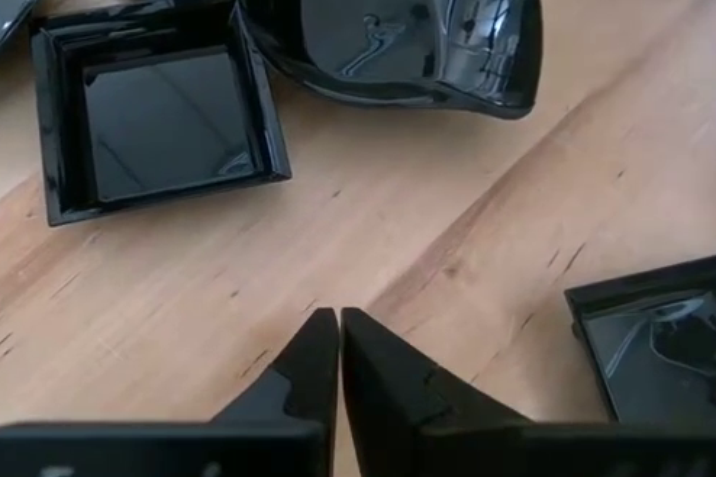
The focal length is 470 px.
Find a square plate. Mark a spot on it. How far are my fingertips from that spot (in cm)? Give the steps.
Where the fingertips would meet: at (341, 333), depth ≈ 11.0 cm
Square plate: at (160, 129), depth ≈ 13.9 cm
Forward = object depth − fingertip depth = 13.9 − 11.0 = 2.9 cm
Right of the fingertips ≈ -5.1 cm
Down from the fingertips ≈ -5.5 cm
Distance = √(forward² + right² + down²) = √(2.9² + (-5.1)² + (-5.5)²) = 8.0 cm
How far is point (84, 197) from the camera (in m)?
0.129
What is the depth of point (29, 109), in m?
0.142
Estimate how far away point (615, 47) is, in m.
0.155
